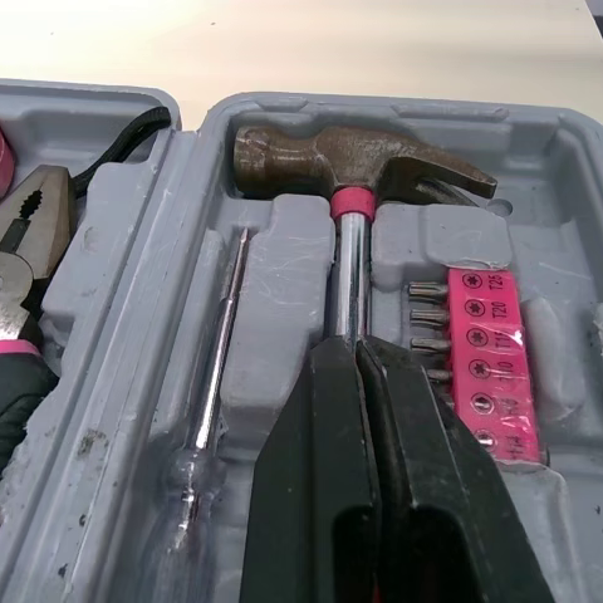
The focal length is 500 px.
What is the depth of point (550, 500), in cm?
8.9
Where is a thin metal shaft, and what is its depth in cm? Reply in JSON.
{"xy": [201, 439], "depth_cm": 9.9}
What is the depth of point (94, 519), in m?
0.09
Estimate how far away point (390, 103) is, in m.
0.15
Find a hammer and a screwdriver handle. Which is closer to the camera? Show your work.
Hammer: at (361, 168), depth ≈ 13.8 cm
Screwdriver handle: at (176, 558), depth ≈ 8.8 cm
Comparison: 8.8 < 13.8
Answer: screwdriver handle
